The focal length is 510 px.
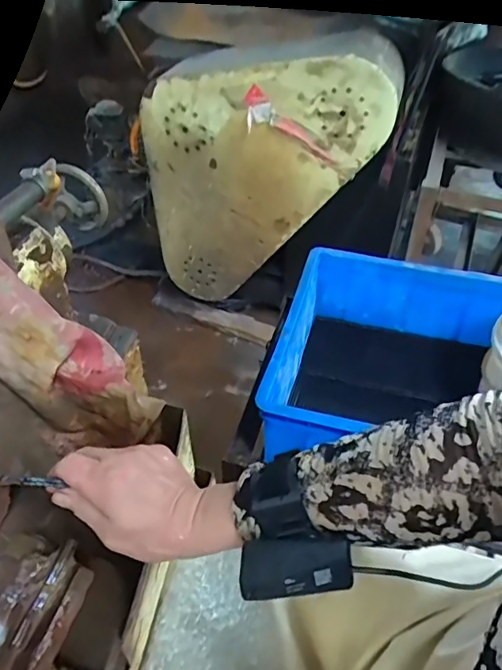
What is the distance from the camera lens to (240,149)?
48.51 inches

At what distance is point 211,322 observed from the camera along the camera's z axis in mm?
1827

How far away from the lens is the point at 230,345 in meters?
1.776

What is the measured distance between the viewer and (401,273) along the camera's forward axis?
2.699 ft

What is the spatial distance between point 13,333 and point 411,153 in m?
1.162

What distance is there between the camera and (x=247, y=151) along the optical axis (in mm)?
1229

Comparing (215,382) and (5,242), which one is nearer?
(5,242)

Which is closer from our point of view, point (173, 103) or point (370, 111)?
point (370, 111)

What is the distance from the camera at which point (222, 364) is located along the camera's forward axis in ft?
5.653

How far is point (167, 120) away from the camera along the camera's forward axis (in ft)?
4.111

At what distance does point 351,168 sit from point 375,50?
0.246 metres

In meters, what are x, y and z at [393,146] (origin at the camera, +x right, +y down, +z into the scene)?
(0.353, -0.469, 1.265)

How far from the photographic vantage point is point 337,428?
0.592m

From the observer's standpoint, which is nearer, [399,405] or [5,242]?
[5,242]

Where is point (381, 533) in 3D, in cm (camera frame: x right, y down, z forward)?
(8.4, 12.8, 33.0)

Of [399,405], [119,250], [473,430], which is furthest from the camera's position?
[119,250]

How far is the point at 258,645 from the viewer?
0.507m

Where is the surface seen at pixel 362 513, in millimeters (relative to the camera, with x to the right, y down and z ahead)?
(71, 114, 326)

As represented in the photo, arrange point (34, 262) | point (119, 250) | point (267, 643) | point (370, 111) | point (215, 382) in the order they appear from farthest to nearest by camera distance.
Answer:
point (119, 250) > point (215, 382) > point (370, 111) > point (34, 262) > point (267, 643)

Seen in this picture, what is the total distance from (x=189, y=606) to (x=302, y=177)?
1.000 meters

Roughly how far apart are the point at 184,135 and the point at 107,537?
1.108 meters

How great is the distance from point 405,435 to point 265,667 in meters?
0.330

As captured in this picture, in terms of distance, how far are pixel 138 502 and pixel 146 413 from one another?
12.8 cm
